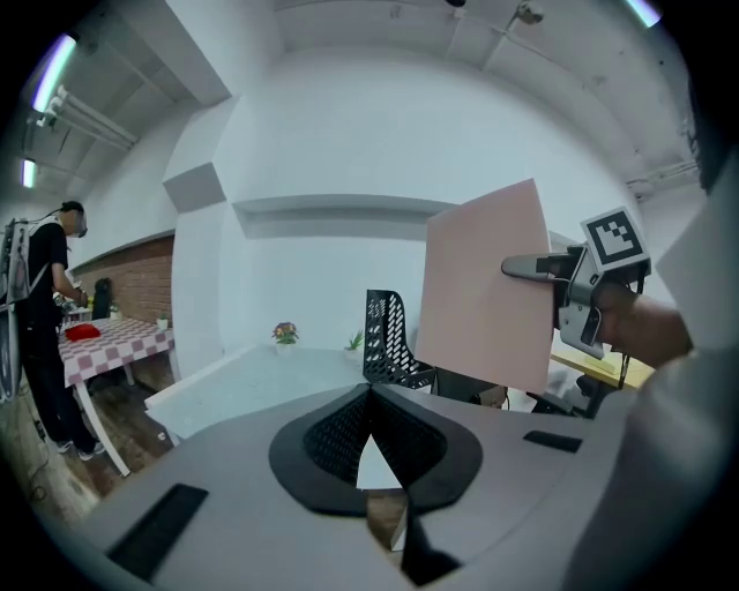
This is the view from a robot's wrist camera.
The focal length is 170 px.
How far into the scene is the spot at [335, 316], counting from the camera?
867 millimetres.
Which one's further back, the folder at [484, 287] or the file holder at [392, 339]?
The file holder.
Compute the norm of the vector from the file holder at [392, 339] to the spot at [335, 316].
387 millimetres.
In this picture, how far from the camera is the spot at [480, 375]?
227 millimetres.
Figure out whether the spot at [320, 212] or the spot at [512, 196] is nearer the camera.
The spot at [512, 196].
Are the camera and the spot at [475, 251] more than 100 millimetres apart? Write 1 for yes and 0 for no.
1
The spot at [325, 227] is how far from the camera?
847 millimetres.
